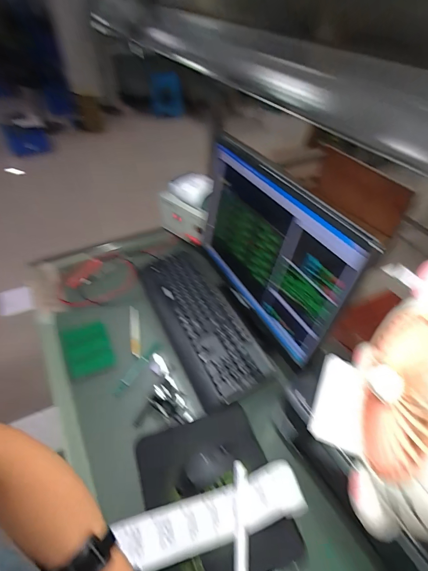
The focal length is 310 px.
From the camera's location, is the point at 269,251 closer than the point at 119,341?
Yes

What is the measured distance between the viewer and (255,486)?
1.644 feet

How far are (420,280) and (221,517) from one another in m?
0.45

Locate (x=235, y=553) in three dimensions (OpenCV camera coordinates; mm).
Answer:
(30, 382, 446)

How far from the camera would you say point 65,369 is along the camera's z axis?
657mm

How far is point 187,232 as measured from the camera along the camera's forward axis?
932 millimetres

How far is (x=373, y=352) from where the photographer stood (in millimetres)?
449

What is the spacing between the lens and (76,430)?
635 mm

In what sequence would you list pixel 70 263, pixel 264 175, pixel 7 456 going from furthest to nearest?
pixel 70 263, pixel 264 175, pixel 7 456

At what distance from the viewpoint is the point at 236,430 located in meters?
0.58

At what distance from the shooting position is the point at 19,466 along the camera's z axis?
0.992ft

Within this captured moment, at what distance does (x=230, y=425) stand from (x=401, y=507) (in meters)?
0.31

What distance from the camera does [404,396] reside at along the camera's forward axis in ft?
1.14

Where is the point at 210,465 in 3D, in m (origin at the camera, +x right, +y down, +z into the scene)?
(-0.005, 0.290, 0.504)

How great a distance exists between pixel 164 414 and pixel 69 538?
0.29m

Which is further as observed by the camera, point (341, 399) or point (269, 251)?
point (269, 251)

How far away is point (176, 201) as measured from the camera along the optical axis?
2.955 feet

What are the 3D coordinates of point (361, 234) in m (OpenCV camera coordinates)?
(0.194, -0.067, 0.411)

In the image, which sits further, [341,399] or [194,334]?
[194,334]

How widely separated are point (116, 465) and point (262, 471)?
0.986 ft

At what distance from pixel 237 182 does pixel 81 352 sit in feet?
1.61

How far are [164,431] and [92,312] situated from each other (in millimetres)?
345

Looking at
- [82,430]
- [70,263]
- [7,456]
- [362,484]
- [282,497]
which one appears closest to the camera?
[7,456]
